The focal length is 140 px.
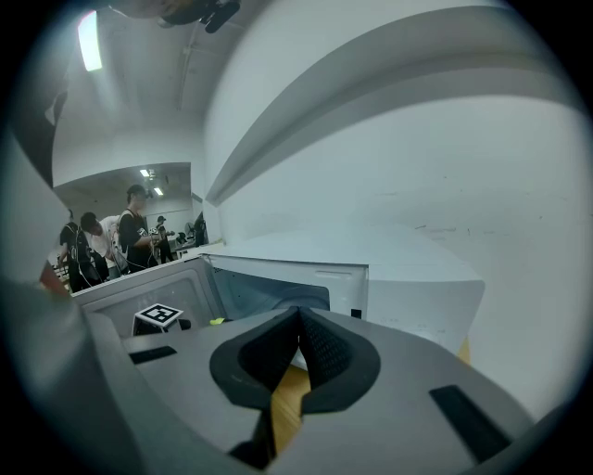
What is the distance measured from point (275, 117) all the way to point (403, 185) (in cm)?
56.6

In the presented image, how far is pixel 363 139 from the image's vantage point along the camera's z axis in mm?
362

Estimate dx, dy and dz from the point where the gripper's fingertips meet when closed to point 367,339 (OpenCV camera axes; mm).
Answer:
(44, 1, -47)

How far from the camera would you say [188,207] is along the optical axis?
4.12 meters

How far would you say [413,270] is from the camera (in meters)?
0.09

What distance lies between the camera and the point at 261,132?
1.945 feet

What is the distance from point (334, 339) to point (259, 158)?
3.175 feet

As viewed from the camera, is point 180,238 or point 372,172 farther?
point 180,238

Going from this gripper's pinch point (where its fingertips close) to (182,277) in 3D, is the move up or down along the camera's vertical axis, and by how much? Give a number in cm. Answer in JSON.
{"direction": "down", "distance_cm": 3.6}

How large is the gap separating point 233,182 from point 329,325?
1.42 m

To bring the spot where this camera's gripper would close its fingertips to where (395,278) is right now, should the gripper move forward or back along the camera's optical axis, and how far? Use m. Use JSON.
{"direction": "back", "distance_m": 0.019}

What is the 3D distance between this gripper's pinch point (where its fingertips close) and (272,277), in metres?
0.09

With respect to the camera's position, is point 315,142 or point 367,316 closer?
point 367,316

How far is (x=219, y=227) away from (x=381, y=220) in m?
2.24

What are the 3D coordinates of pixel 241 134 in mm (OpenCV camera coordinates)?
(-298, -536, 613)

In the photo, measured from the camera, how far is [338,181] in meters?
0.46

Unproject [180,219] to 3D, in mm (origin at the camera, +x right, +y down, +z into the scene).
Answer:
(-4077, -599, 3992)

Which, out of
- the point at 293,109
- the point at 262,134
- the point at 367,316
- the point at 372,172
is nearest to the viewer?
the point at 367,316

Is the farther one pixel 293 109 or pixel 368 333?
pixel 293 109

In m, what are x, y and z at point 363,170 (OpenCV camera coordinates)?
(0.206, -0.208, 0.390)

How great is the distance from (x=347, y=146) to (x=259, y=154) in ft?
2.02

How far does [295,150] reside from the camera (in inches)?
22.95

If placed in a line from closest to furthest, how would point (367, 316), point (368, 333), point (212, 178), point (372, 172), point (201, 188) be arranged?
1. point (368, 333)
2. point (367, 316)
3. point (372, 172)
4. point (212, 178)
5. point (201, 188)

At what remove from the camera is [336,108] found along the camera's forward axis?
0.39 meters

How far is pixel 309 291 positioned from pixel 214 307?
0.969 ft

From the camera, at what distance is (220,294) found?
309 millimetres

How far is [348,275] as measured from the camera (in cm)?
13.8
